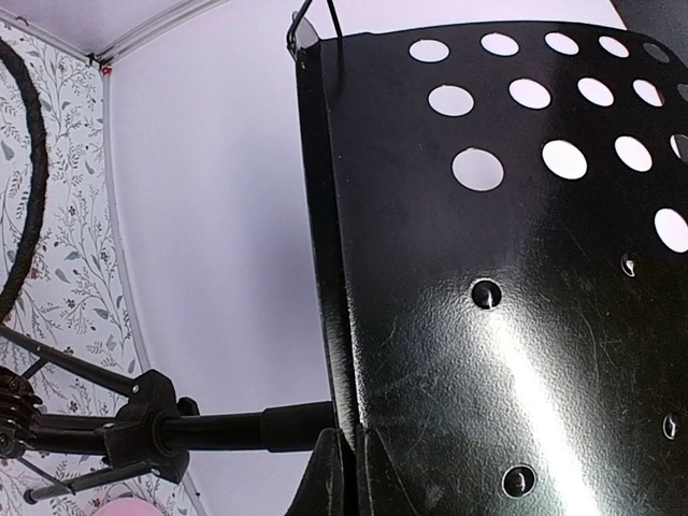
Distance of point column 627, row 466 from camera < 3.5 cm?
No

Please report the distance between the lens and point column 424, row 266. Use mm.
120 mm

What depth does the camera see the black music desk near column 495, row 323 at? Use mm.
108 mm

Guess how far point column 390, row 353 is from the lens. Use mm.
108 mm

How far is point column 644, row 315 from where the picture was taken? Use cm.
9.7 cm

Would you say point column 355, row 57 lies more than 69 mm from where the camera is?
Yes

